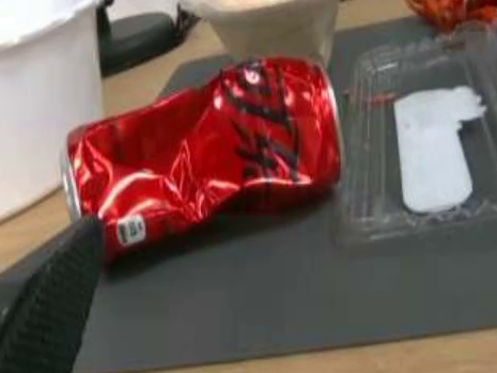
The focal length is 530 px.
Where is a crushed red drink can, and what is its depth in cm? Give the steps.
Position in the image: (207, 148)
Edges: (68, 194), (335, 109)
Apparent size = √((335 − 68)² + (194 − 109)²) = 280 px
True size ≈ 13.3 cm
Distance = focal length × true size / apparent size = 530 × 13.3 / 280 = 25.2 cm
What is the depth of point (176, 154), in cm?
26.8
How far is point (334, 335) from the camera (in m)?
0.205
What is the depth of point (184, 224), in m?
0.263
